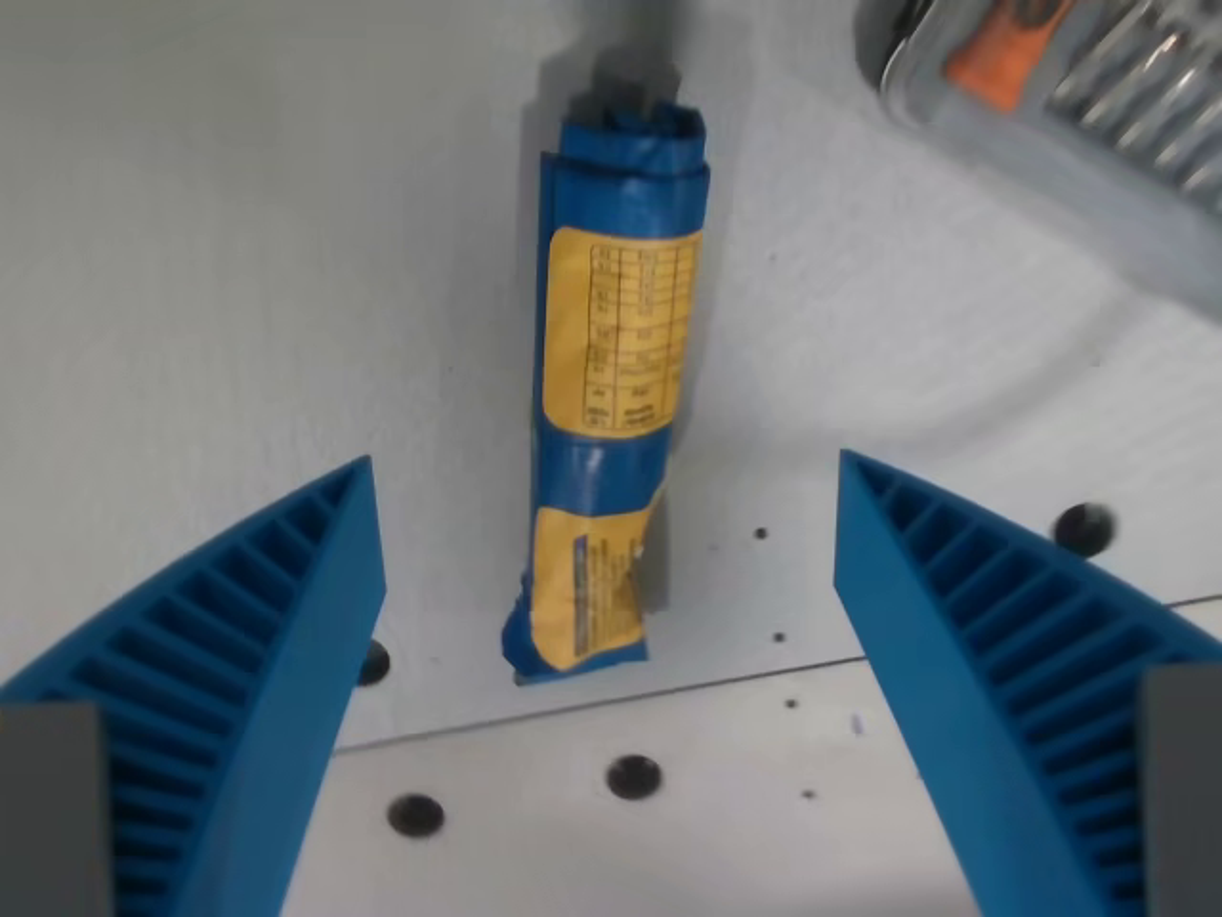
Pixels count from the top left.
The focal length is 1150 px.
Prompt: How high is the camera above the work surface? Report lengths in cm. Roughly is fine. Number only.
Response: 28

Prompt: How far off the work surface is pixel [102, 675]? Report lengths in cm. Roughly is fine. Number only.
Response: 20

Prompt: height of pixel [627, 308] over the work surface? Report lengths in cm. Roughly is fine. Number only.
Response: 3

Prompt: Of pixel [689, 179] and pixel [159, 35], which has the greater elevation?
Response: pixel [689, 179]

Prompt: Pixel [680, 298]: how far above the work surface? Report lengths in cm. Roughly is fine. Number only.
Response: 3

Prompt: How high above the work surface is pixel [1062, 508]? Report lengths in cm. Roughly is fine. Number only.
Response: 0

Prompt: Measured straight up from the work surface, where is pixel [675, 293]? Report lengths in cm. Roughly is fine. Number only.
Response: 3

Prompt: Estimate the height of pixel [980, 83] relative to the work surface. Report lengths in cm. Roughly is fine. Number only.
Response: 2

